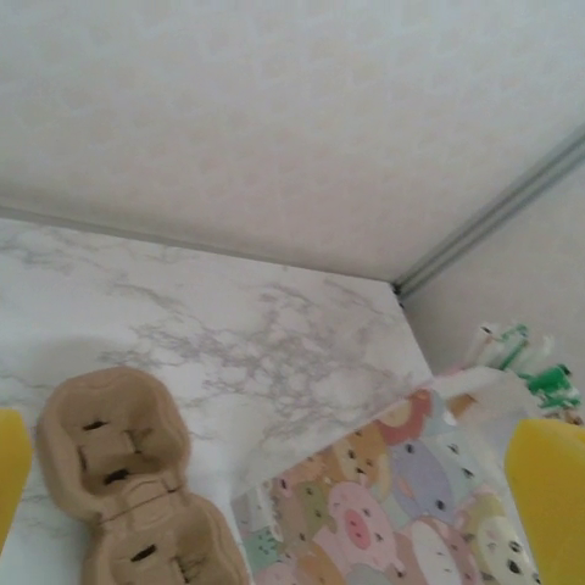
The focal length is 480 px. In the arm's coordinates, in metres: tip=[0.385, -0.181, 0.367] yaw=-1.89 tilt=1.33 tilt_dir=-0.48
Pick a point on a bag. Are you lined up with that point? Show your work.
Bag: at (400, 500)
Spot straight below the gripper: below the image
Error right in the image ≈ 0.197 m
Error up in the image ≈ 0.074 m
Image right, in the arm's axes = (cos(yaw), sin(yaw)) = (cos(-1.89), sin(-1.89)) = (-0.314, -0.949)
Image up, in the arm's axes = (-sin(yaw), cos(yaw)) = (0.949, -0.314)
Move = error right × image right + error up × image up = 0.197 × (-0.314, -0.949) + 0.074 × (0.949, -0.314) = (0.008, -0.210) m
Goal = tip + move = (0.385, -0.181) + (0.008, -0.210) = (0.393, -0.391) m
Length of the move = √(0.008² + (-0.210)²) = 0.210 m
Lined up (within 0.02 m)? 0.210 ≥ 0.02, so no
